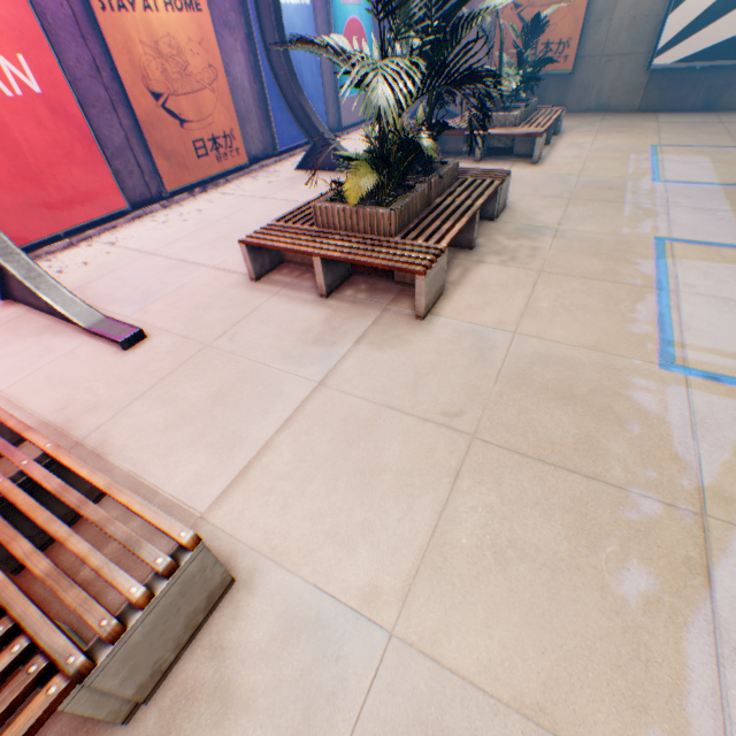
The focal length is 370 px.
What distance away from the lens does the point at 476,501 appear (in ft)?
8.34

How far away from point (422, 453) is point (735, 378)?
2.85 metres

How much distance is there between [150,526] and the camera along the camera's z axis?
2590mm

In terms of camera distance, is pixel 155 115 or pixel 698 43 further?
pixel 698 43

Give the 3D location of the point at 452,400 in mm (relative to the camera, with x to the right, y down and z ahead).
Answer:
(749, 290, 3262)

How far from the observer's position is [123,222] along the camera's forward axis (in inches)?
296

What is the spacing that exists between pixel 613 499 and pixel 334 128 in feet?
46.0

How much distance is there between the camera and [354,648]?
6.49 ft

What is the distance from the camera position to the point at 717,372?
3281 mm

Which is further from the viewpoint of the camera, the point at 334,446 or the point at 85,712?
the point at 334,446

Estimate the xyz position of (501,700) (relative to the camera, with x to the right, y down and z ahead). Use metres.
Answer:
(0.65, 1.61, 1.78)

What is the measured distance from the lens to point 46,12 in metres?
5.85

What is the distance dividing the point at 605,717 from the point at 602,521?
1.00 m

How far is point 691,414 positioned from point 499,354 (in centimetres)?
156

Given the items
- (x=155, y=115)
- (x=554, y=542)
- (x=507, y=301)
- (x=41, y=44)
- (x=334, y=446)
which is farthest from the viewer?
(x=155, y=115)

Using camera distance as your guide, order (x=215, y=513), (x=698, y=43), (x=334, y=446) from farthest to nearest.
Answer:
(x=698, y=43) > (x=334, y=446) > (x=215, y=513)

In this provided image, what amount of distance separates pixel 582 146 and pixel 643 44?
5555 mm

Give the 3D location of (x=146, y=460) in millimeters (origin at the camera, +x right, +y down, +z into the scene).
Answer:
(-1818, 760, 3021)

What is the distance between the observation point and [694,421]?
291 cm

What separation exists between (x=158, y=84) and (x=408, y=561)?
9685mm

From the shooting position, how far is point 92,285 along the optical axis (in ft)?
18.2

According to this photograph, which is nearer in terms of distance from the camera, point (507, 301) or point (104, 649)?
point (104, 649)

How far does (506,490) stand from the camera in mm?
2590
